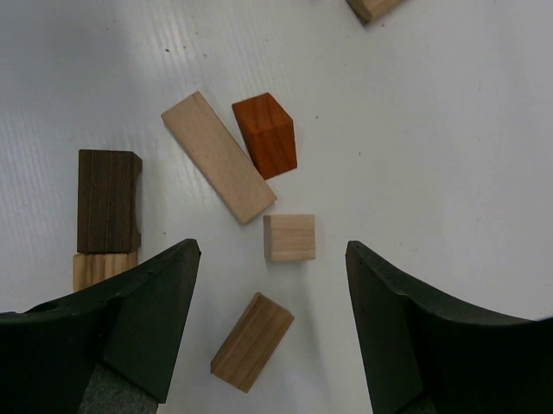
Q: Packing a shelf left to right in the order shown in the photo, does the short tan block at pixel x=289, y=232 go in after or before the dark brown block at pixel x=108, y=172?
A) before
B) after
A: B
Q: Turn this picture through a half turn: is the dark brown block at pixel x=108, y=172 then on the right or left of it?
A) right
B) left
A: A
